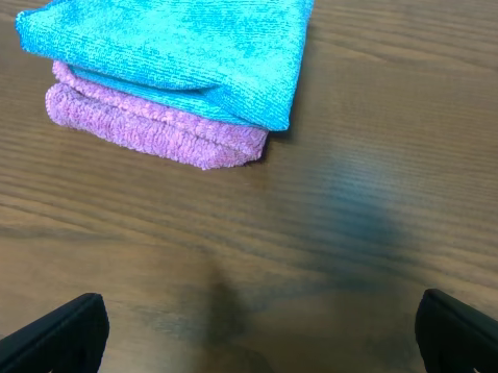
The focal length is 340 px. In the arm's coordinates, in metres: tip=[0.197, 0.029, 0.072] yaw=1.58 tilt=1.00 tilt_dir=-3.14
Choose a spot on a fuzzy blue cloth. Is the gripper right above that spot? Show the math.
Fuzzy blue cloth: at (201, 55)
Spot straight below the gripper: (252, 343)
Offset right in the image ≈ -0.030 m
Offset up in the image ≈ 0.135 m
Image right, in the arm's axes = (cos(yaw), sin(yaw)) = (cos(1.58), sin(1.58)) = (-0.009, 1.000)
Image up, in the arm's axes = (-sin(yaw), cos(yaw)) = (-1.000, -0.009)
Move = offset right · image right + offset up · image up = -0.030 · (-0.009, 1.000) + 0.135 · (-1.000, -0.009) = (-0.135, -0.031) m
Goal = tip + move = (0.197, 0.029) + (-0.135, -0.031) = (0.062, -0.002) m
Length of the move = √((-0.135)² + (-0.031)²) = 0.139 m
Lined up (within 0.02 m)? 0.139 ≥ 0.02, so no
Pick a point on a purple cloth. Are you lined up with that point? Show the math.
Purple cloth: at (159, 130)
Spot straight below the gripper: (252, 343)
Offset right in the image ≈ -0.061 m
Offset up in the image ≈ 0.122 m
Image right, in the arm's axes = (cos(yaw), sin(yaw)) = (cos(1.58), sin(1.58)) = (-0.009, 1.000)
Image up, in the arm's axes = (-sin(yaw), cos(yaw)) = (-1.000, -0.009)
Move = offset right · image right + offset up · image up = -0.061 · (-0.009, 1.000) + 0.122 · (-1.000, -0.009) = (-0.121, -0.062) m
Goal = tip + move = (0.197, 0.029) + (-0.121, -0.062) = (0.076, -0.033) m
Length of the move = √((-0.121)² + (-0.062)²) = 0.136 m
Lined up (within 0.02 m)? 0.136 ≥ 0.02, so no
